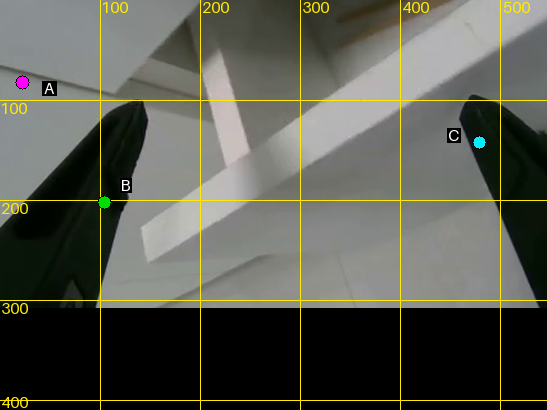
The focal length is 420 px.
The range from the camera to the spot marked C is 0.117 metres.
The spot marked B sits 0.099 metres from the camera.
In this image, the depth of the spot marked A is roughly 0.198 metres.
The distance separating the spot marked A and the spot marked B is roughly 0.136 metres.
